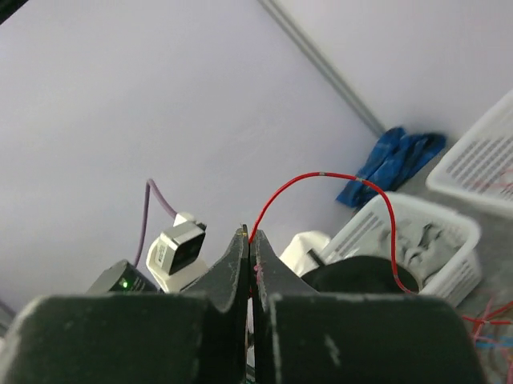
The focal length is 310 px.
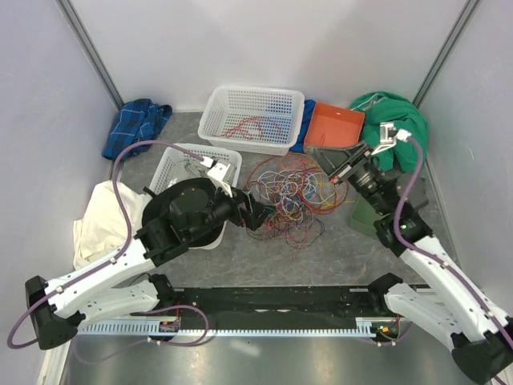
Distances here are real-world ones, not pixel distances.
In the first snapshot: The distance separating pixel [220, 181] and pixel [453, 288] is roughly 574 mm.
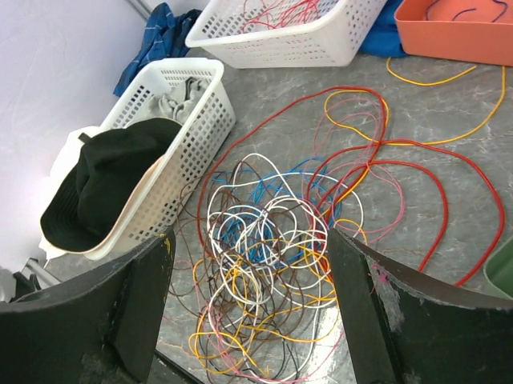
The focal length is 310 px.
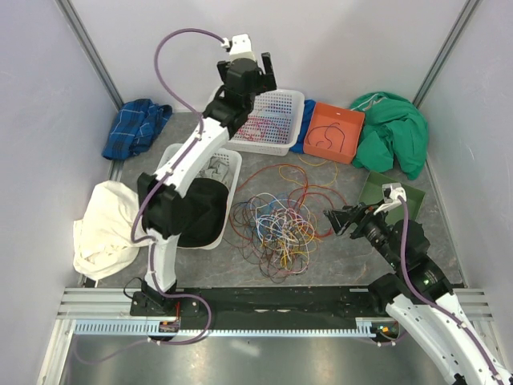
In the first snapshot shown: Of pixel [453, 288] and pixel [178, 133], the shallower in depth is pixel [453, 288].
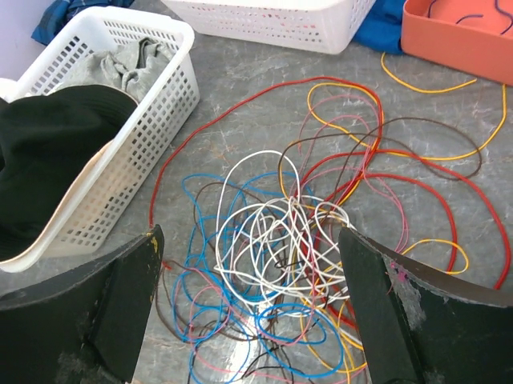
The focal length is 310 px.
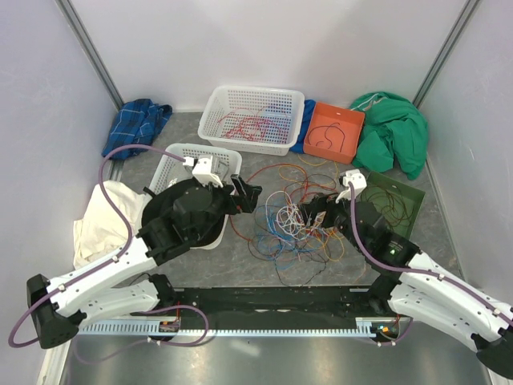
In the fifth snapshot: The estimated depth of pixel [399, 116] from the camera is 355 mm.
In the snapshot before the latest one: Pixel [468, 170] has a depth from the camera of 310 mm.
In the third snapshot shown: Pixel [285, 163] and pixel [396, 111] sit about 159 mm from each other.
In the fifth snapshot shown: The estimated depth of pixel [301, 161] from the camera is 375 mm.
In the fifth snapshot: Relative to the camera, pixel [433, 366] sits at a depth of 73 mm.
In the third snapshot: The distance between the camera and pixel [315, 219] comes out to 375 mm.
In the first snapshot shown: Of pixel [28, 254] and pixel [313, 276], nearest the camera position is pixel [313, 276].
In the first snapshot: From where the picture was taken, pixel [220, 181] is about 842 mm away.
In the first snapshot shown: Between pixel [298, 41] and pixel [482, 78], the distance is 453 mm.
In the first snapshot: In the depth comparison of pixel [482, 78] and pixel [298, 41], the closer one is pixel [482, 78].
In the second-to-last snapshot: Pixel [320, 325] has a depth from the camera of 298 mm.
